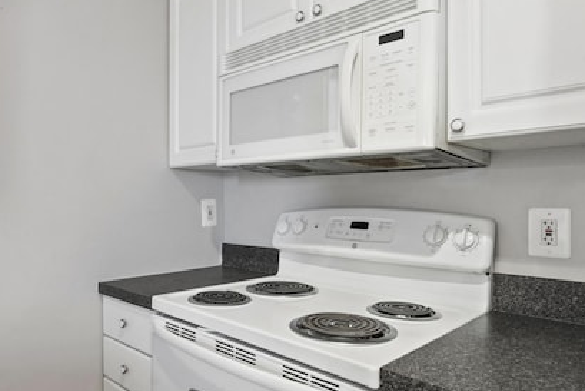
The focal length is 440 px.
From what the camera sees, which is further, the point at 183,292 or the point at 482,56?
the point at 183,292

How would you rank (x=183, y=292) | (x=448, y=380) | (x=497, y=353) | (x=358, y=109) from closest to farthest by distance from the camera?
(x=448, y=380) → (x=497, y=353) → (x=358, y=109) → (x=183, y=292)

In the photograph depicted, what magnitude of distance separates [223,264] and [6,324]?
100cm

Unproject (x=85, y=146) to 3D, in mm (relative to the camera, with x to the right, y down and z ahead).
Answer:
(-829, -194, 1651)

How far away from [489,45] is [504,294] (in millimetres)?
722

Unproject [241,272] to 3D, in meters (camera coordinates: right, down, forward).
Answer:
(-0.25, 0.36, 2.02)

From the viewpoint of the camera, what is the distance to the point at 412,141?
118 cm

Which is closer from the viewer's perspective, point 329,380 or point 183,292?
point 329,380

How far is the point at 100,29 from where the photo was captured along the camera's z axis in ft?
5.59

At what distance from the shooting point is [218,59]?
171 centimetres

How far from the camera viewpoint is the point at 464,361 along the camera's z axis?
3.16ft

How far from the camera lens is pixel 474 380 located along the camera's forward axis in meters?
0.86

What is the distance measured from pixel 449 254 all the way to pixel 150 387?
1.09 meters

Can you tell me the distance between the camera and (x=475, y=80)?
1154mm

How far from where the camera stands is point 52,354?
60.8 inches

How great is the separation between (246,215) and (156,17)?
3.26 ft

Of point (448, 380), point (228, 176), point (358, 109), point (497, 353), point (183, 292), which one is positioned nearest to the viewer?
point (448, 380)

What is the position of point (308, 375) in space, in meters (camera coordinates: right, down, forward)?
(0.03, 0.41, 1.00)

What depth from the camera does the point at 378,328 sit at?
113cm

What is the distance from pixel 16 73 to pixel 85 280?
0.81 meters

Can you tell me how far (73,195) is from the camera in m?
1.61

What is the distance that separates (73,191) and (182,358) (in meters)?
0.79

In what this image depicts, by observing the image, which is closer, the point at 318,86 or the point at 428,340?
the point at 428,340
